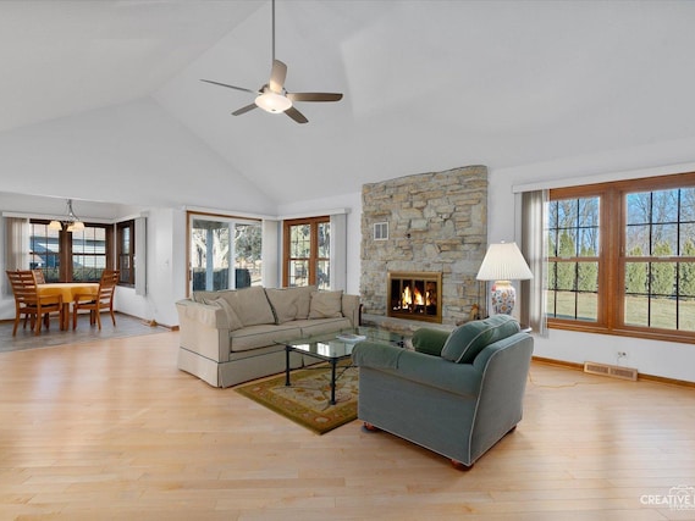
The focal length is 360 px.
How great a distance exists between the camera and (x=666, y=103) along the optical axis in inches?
131

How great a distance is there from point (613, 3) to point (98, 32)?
13.3ft

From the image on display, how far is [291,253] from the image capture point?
7498 millimetres

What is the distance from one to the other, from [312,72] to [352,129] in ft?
3.17

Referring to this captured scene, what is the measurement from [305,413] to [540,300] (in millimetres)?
3106

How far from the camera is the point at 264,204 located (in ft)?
24.2

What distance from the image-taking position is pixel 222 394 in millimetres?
3274

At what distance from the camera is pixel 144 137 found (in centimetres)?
564

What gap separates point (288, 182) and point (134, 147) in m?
2.48

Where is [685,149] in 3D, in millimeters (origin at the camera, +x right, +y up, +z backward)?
(3288, 1082, -3544)

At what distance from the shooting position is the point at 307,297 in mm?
4859

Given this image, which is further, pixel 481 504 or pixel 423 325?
pixel 423 325

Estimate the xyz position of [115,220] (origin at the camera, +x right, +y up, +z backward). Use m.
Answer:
(-5.12, 0.89, -7.93)

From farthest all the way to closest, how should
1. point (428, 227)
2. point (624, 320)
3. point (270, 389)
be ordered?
point (428, 227), point (624, 320), point (270, 389)

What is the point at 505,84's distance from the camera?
3537mm

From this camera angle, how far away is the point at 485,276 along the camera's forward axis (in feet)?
12.6

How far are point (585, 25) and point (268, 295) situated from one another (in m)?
4.05

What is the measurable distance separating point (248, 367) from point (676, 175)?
15.3 feet

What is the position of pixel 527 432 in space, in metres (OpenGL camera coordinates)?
(1.30, -1.24, -2.63)

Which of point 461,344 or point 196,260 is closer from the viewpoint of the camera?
point 461,344

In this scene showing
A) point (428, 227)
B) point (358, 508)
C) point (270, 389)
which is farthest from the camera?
point (428, 227)

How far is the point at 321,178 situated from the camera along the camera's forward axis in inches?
244

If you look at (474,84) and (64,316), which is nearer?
(474,84)
